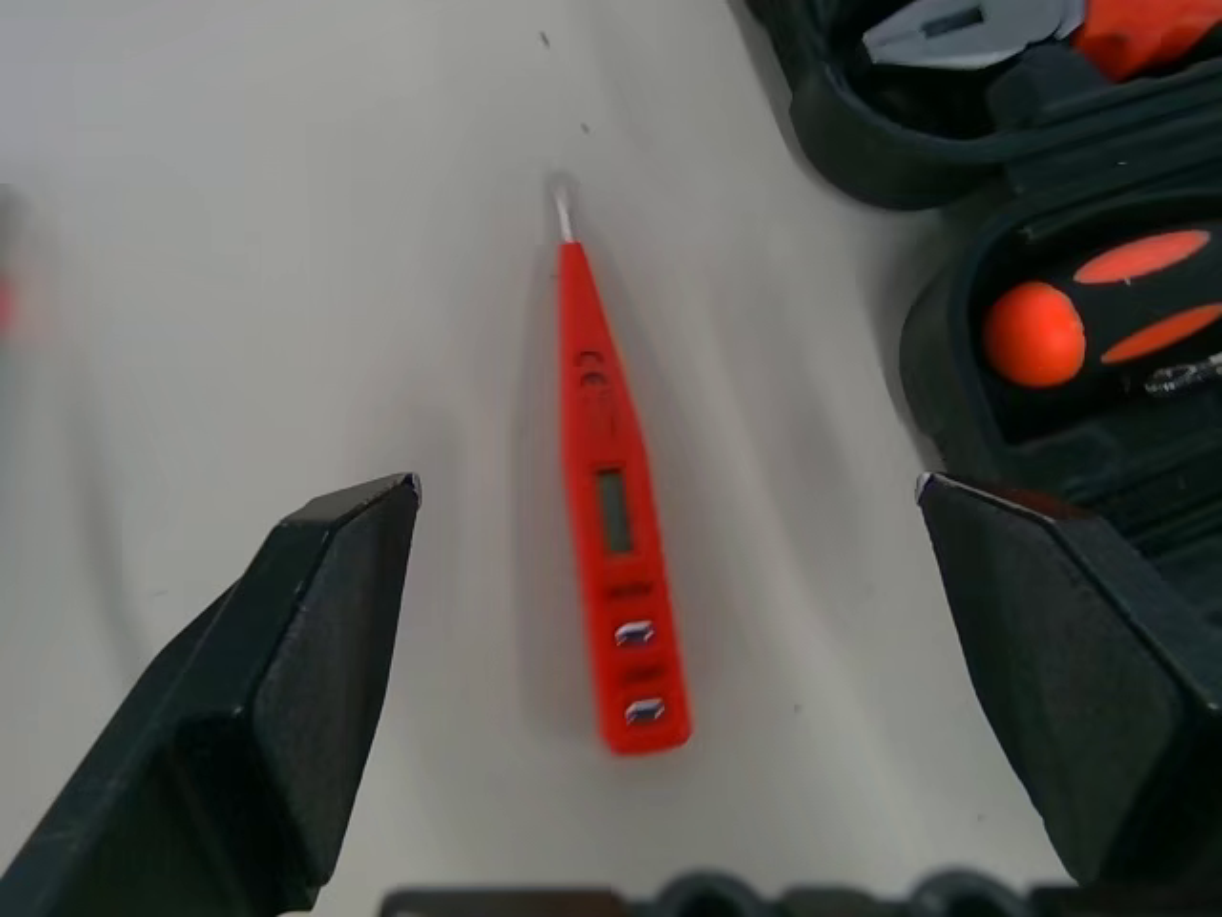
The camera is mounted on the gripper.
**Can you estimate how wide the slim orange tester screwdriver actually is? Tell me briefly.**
The real width of the slim orange tester screwdriver is roughly 0.6 in.

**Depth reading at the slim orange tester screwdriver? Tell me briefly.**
The camera is separated from the slim orange tester screwdriver by 5.8 in.

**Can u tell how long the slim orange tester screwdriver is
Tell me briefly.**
Judging from the image, the slim orange tester screwdriver is about 4.6 in long.

